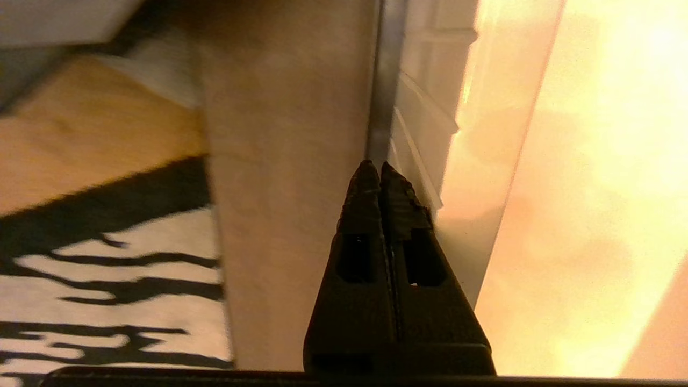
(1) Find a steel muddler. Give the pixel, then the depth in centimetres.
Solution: no steel muddler visible
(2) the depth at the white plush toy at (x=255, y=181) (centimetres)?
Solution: not visible
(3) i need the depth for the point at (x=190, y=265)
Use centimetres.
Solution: about 61.3 centimetres
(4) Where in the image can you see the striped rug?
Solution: (x=107, y=279)
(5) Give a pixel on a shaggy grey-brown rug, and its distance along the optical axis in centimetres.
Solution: not visible
